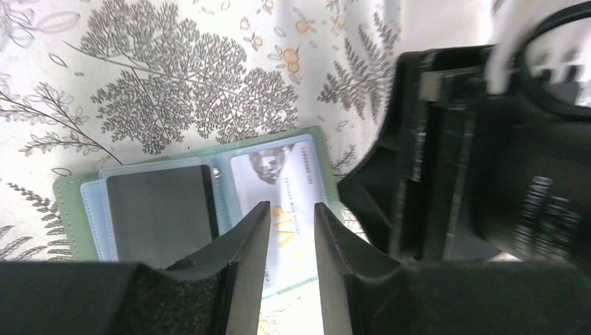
<question>In this photo, which edge of the thin dark grey card at (161, 200) faces toward the white VIP card at (276, 174): right or left? Return JSON.</question>
<answer>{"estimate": "right"}</answer>
<question>Which way, right or left, is the correct direction to pan the camera to centre the thin dark grey card at (161, 200)? Return JSON.</question>
<answer>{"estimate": "left"}</answer>
